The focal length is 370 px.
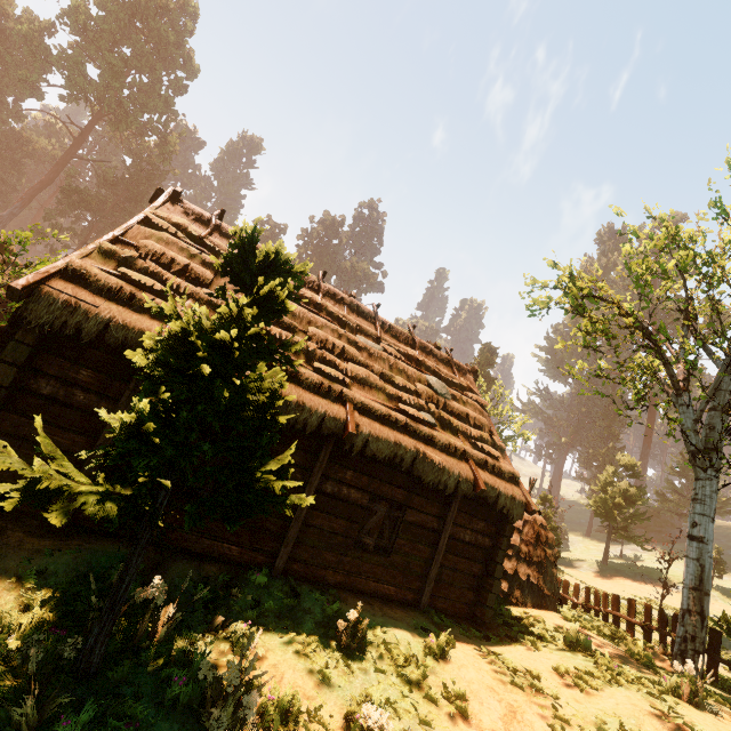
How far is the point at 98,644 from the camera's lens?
453 centimetres

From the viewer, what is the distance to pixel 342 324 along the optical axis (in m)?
11.5

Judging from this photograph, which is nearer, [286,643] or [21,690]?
[21,690]

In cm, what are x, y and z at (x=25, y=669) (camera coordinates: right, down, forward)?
(-397, 356, 427)

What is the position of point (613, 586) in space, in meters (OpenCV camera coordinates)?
(21.24, 18.90, 31.25)

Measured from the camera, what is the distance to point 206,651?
215 inches

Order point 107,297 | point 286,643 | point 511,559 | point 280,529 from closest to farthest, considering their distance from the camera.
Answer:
point 286,643 < point 107,297 < point 280,529 < point 511,559

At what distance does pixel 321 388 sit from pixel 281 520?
116 inches

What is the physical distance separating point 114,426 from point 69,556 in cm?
350

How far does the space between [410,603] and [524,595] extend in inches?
172

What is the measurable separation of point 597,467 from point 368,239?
6107 centimetres

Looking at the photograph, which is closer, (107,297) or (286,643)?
(286,643)

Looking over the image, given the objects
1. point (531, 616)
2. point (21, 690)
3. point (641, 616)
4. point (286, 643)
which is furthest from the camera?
point (641, 616)

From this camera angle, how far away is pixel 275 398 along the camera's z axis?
593 centimetres

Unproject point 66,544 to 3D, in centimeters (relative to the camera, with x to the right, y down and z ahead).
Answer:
(-488, 292, 597)

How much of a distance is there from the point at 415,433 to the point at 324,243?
67235mm

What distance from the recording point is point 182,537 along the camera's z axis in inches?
277

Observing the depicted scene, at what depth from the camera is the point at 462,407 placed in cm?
1202

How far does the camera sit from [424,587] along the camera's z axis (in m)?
9.23

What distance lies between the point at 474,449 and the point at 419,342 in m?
4.69

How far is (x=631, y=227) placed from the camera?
14180 mm

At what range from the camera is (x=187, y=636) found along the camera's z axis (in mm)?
5555

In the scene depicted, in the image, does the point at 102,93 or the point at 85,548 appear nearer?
the point at 85,548
